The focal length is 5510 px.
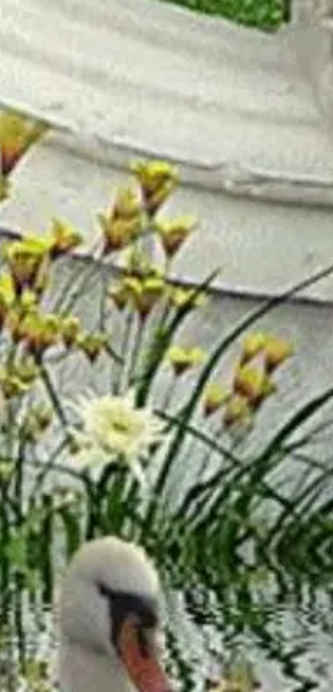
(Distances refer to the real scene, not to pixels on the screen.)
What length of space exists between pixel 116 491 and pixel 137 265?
0.91 ft

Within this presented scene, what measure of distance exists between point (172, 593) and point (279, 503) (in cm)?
44

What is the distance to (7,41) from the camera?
6.93 metres

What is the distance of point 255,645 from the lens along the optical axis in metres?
6.15

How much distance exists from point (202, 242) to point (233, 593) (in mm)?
673

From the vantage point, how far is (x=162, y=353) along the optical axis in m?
6.63

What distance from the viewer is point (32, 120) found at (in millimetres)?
6834

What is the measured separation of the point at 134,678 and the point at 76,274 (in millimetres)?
1721

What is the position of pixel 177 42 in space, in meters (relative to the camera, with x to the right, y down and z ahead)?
(0.01, -0.38, 7.01)

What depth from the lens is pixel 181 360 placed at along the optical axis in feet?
21.3

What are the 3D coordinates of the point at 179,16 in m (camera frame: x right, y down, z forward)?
(0.02, -0.42, 7.03)

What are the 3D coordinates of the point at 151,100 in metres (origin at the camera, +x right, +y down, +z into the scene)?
(-0.02, -0.31, 6.96)

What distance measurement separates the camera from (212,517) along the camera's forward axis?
21.8 feet

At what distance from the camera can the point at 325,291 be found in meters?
6.96

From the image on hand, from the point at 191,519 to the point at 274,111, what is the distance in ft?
1.93

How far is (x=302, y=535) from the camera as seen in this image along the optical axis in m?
6.70

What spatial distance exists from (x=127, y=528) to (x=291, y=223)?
0.58 meters

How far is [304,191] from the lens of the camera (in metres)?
6.95
